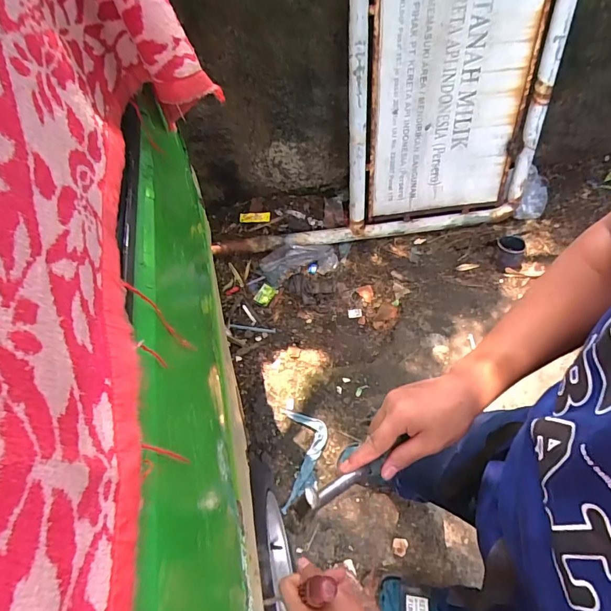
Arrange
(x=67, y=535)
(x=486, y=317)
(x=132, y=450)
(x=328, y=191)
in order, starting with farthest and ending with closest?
(x=328, y=191), (x=486, y=317), (x=132, y=450), (x=67, y=535)

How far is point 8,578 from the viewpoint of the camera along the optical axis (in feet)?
0.662

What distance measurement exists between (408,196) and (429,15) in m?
0.561

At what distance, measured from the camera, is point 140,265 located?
0.470 m

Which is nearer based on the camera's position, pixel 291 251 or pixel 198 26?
pixel 198 26

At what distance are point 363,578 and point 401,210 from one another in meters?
1.204

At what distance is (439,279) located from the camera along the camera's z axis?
152.3cm

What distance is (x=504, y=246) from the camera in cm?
145.8

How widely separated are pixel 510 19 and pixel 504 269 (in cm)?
77.2

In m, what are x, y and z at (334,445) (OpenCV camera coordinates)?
(0.087, 0.417, 1.242)

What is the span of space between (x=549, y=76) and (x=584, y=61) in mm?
255

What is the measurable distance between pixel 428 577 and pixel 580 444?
103.7 centimetres

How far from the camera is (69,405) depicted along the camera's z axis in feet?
0.964

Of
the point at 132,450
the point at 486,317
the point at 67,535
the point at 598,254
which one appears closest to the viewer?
the point at 67,535

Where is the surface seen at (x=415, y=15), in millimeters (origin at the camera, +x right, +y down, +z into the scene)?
(315, -829, 1188)

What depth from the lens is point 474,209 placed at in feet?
5.265

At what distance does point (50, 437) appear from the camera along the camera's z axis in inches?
10.02

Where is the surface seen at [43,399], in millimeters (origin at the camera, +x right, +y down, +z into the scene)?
(-166, 59, 264)

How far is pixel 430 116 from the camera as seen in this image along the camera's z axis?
138.4 centimetres

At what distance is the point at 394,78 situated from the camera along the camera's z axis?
4.215 ft

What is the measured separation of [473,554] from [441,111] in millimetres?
1324

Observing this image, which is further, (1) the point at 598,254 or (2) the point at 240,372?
(2) the point at 240,372

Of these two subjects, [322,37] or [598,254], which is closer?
[598,254]
